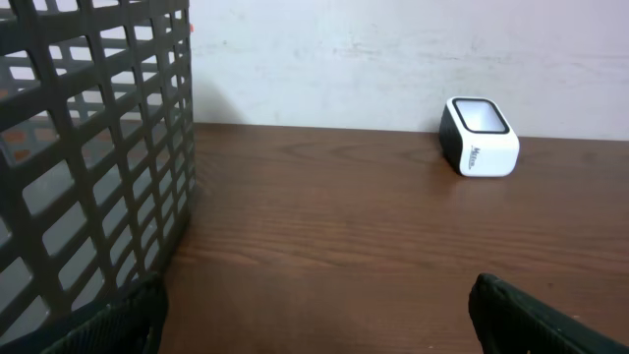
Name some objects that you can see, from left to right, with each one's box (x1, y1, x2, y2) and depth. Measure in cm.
dark gray plastic basket: [0, 0, 195, 345]; 16.8 cm
white and black scanner: [439, 97, 519, 177]; 46.0 cm

